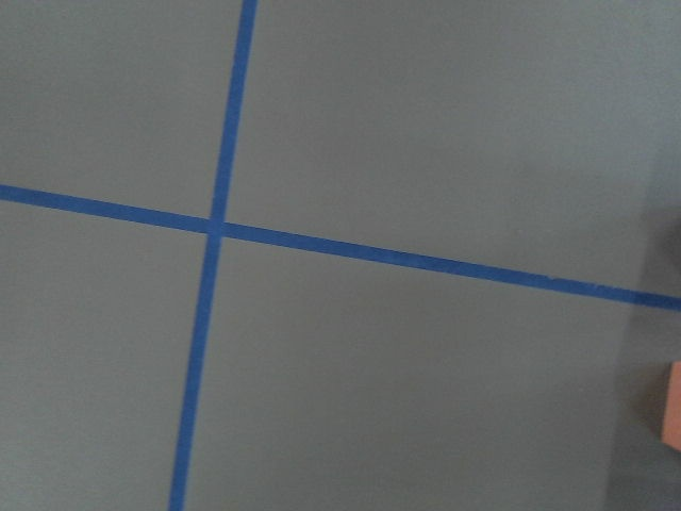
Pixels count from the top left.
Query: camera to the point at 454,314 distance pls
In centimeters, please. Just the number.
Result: 34.3
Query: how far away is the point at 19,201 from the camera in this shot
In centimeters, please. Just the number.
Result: 32.4
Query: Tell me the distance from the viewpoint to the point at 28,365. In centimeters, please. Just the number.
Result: 32.5
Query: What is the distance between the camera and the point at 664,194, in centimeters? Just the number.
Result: 35.4
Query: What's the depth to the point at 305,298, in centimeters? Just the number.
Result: 33.6
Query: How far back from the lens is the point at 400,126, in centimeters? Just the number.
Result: 34.0
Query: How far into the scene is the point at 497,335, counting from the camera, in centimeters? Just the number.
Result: 34.5
